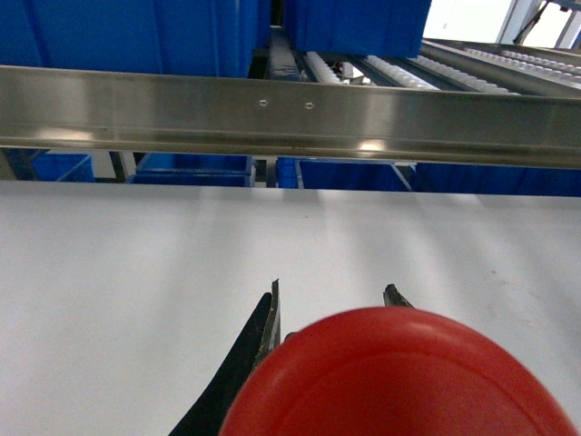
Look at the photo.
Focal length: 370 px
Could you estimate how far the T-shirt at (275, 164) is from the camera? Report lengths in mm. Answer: Not in this picture.
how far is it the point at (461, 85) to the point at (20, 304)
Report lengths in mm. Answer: 687
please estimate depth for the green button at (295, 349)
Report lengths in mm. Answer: Not found.
